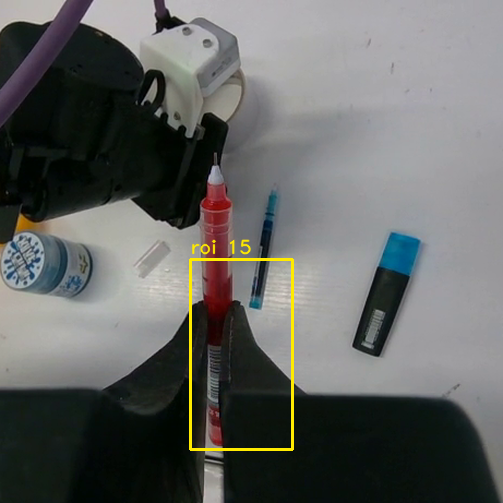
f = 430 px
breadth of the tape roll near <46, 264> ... 0.060 m.
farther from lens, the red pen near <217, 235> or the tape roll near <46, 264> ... The tape roll.
